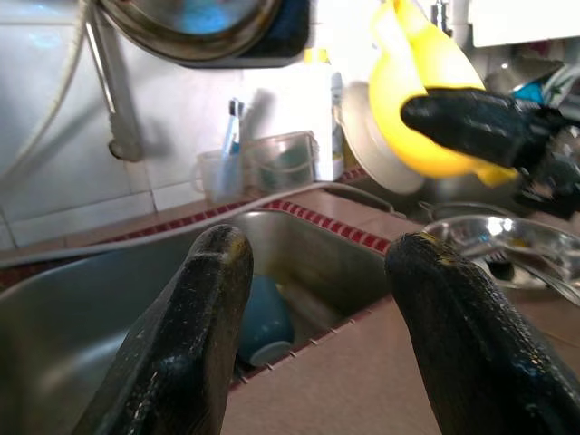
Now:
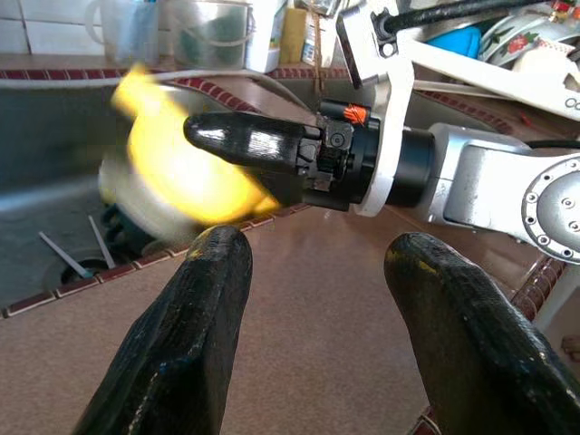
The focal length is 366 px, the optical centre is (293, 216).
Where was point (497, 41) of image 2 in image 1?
[558, 92]
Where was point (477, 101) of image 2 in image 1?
hidden
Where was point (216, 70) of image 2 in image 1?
[291, 190]
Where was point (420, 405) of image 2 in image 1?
out of view
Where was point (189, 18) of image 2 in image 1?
[263, 158]
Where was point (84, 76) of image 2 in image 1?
[193, 220]
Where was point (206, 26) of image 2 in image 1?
[277, 159]
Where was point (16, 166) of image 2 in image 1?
[151, 299]
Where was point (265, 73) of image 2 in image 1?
[334, 181]
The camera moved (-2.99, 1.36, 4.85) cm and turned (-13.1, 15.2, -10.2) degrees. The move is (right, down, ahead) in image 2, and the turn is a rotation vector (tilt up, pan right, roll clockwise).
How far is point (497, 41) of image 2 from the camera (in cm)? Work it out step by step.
In image 1: (558, 92)
Lens distortion: small
With the camera's turn undone = (558, 92) rotated by (13.1, -15.2, 10.2) degrees = (470, 57)
Parallax in x = 470 - 497 = -27 px
Pixels from centre = 470 - 293 = 177 px
Depth = (focal length * move right - pixels from centre * move ahead) / parallax = (366 * (-2.99) - 177 * 4.85) / (-27) = (-1094.34 - 858.45) / (-27) = -1952.79 / (-27) = 72.3 cm
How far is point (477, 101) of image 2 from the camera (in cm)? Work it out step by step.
In image 1: hidden, so can't triangulate
Estimated depth ~ 76.2 cm
